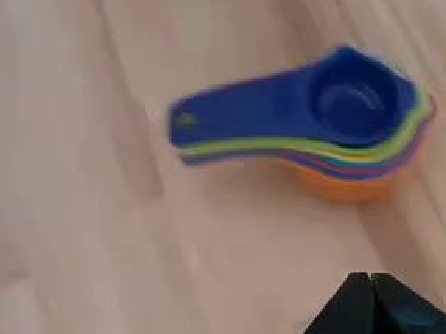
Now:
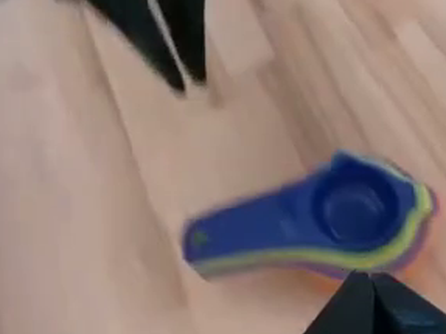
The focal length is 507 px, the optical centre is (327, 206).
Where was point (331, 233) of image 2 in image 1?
[326, 127]
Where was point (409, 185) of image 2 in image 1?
[410, 86]
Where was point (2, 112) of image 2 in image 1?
out of view
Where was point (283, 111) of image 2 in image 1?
[277, 8]
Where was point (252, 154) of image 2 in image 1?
[241, 49]
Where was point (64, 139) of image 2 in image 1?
[34, 11]
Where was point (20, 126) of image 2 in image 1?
out of view
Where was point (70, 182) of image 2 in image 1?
[40, 58]
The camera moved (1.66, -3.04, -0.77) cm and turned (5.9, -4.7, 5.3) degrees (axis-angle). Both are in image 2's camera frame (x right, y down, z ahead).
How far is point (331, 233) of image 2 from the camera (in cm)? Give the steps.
Match in image 1: (326, 127)
Lens distortion: small
With the camera's turn undone = (326, 127) rotated by (-5.9, 4.7, -5.3) degrees = (363, 178)
Shift in y = 178 − 233 = -55 px
Pixels from centre = 178 − 206 = -28 px
Depth = (focal length × move down − pixels from centre × move ahead) / shift = (507 × (-3.04) − (-28) × (-0.77)) / (-55) = (-1541.28 − 21.56) / (-55) = -1562.84 / (-55) = 28.4 cm
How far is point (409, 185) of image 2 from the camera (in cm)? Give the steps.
Match in image 1: (410, 86)
Lens distortion: small
With the camera's turn undone = (410, 86) rotated by (-5.9, 4.7, -5.3) degrees = (442, 130)
Shift in y = 130 − 185 = -55 px
Pixels from centre = 130 − 206 = -76 px
Depth = (focal length × move down − pixels from centre × move ahead) / shift = (507 × (-3.04) − (-76) × (-0.77)) / (-55) = (-1541.28 − 58.52) / (-55) = -1599.8 / (-55) = 29.1 cm
